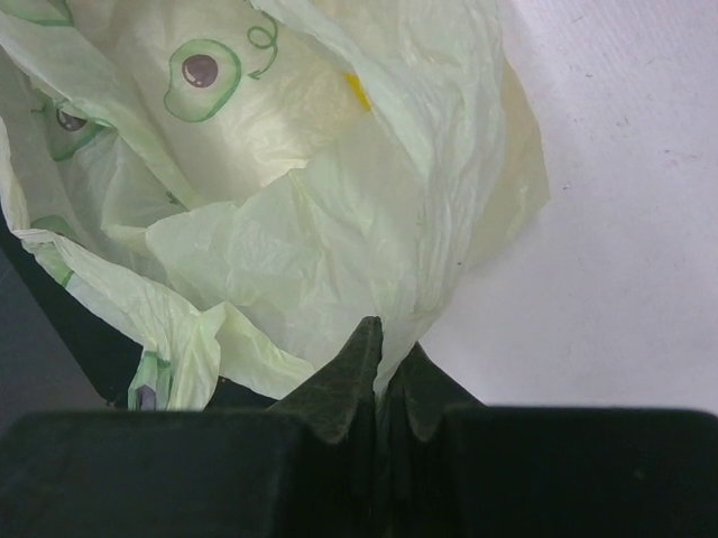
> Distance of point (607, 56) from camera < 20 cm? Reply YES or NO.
NO.
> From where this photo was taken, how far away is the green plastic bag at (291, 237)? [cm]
From the lens, the green plastic bag at (291, 237) is about 20.2 cm away.
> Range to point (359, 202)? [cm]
The range from the camera to point (359, 202) is 18.2 cm.
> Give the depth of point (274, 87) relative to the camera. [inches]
Along the camera's viewing axis, point (274, 87) is 12.6 in out.
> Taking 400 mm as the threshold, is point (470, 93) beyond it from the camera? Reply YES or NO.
NO.
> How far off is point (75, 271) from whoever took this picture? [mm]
Point (75, 271) sits 210 mm from the camera.
